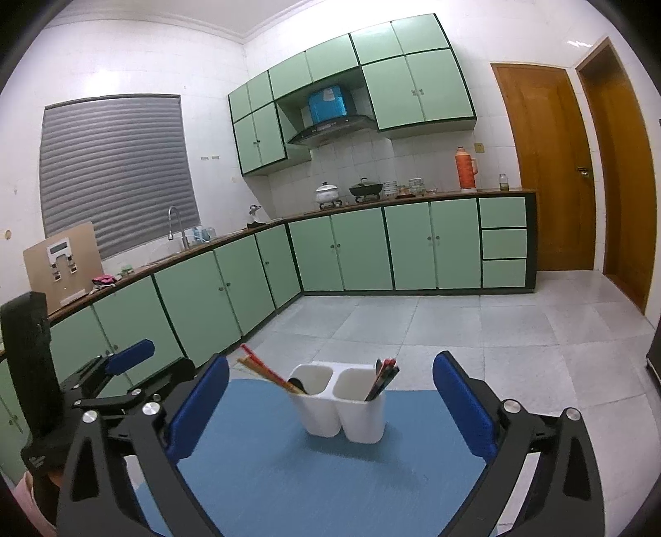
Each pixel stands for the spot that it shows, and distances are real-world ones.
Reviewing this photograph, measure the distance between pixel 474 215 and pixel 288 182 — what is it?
205.0 cm

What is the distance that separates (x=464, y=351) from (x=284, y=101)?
2603 millimetres

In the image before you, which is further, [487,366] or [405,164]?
[405,164]

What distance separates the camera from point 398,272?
202.1 centimetres

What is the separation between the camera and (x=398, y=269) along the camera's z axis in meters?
2.010

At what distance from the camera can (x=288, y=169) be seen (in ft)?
8.885

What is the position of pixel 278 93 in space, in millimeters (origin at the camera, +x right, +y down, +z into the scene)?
(-500, -1821, 1932)

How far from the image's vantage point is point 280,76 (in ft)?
6.049

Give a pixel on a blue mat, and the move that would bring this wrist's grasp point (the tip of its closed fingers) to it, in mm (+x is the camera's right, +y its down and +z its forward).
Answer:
[322, 475], offset (-13, 264, 181)

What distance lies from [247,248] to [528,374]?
6.656 feet

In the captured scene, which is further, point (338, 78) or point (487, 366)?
point (338, 78)

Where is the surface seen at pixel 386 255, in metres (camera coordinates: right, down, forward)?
(0.453, -0.214, 2.016)

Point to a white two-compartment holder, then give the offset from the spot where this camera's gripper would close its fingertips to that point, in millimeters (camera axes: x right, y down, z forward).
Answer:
(343,407), offset (17, 141, 198)

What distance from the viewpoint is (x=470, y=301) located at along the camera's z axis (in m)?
1.699

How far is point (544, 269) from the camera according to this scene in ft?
5.982

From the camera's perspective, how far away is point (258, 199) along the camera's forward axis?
2.740 m

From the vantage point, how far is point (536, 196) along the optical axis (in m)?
1.645

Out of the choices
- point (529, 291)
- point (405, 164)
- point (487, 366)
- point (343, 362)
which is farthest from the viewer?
point (405, 164)

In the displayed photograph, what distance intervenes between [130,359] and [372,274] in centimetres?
203.8
